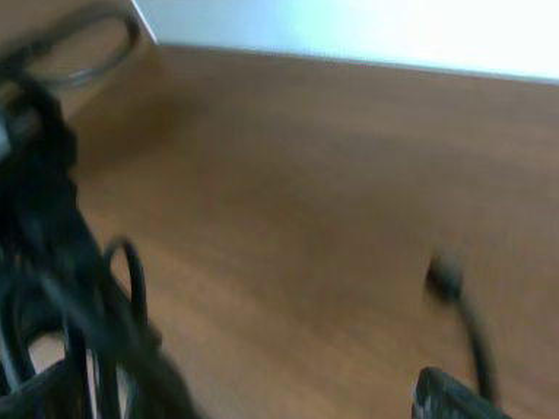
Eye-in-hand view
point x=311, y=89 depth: 29.8 in
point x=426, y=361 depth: 16.7 in
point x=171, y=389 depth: 6.7 in
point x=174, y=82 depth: 36.2 in
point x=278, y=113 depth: 29.2 in
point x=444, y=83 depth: 26.2 in
